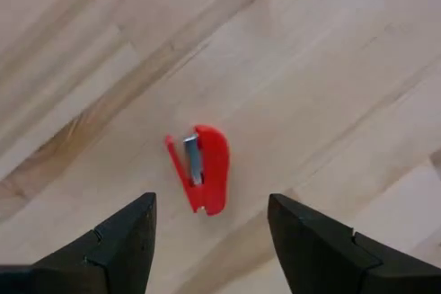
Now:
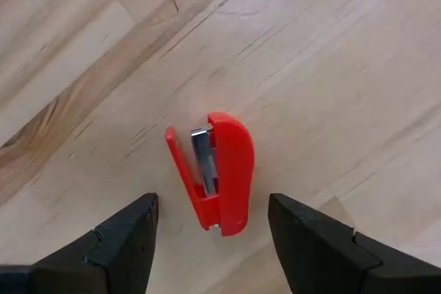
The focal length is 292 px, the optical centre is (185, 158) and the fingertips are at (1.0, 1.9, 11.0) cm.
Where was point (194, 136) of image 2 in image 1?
[186, 141]
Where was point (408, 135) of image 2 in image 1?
[344, 137]
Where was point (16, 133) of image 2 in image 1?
[48, 140]
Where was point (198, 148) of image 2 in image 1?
[189, 151]
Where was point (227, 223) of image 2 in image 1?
[211, 206]
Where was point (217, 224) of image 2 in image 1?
[203, 206]
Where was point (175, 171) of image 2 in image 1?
[171, 167]
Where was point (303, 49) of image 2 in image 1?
[267, 74]
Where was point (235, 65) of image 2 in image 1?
[217, 88]
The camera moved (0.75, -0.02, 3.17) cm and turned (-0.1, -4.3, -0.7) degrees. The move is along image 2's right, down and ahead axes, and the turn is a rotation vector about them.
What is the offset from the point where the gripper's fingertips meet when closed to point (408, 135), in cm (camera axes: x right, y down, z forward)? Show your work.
In image 1: (344, 137)
Lens distortion: small
With the camera's turn undone = (344, 137) rotated by (0.1, 4.3, 0.7) degrees = (374, 138)
Parallax in x = 374 − 408 = -34 px
Pixels from centre = 374 − 185 = 189 px
Depth = (focal length × move right − pixels from centre × move ahead) ÷ parallax = (292 × 0.75 − 189 × 3.17) ÷ (-34) = (219 − 599.13) ÷ (-34) = -380.13 ÷ (-34) = 11.2 cm
Right of the camera = (x − centre x) × depth ÷ focal length = (408 − 185) × 11.2 ÷ 292 = 8.6 cm
Down from the camera = (y − centre y) × depth ÷ focal length = (135 − 158) × 11.2 ÷ 292 = -0.9 cm
From the fingertips = (right, down, depth) − fingertips = (8.6, -0.9, 11.2) − (1.0, 1.9, 11.0) = (7.6, -2.8, 0.2) cm
Would the fingertips close on that exact spot? no
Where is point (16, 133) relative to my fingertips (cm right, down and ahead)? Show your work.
In image 1: (48, 140)
Lens distortion: small
With the camera's turn undone = (48, 140) rotated by (0.1, 4.3, 0.7) degrees = (74, 139)
Parallax in x = 74 − 16 = 58 px
Pixels from centre = 74 − 185 = -111 px
Depth = (focal length × move right − pixels from centre × move ahead) ÷ parallax = (292 × 0.75 − (-111) × 3.17) ÷ 58 = (219 − (-351.87)) ÷ 58 = 570.87 ÷ 58 = 9.8 cm
Right of the camera = (x − centre x) × depth ÷ focal length = (16 − 185) × 9.8 ÷ 292 = -5.7 cm
Down from the camera = (y − centre y) × depth ÷ focal length = (133 − 158) × 9.8 ÷ 292 = -0.8 cm
From the fingertips = (right, down, depth) − fingertips = (-5.7, -0.8, 9.8) − (1.0, 1.9, 11.0) = (-6.7, -2.7, -1.2) cm
Would the fingertips close on that exact spot? no
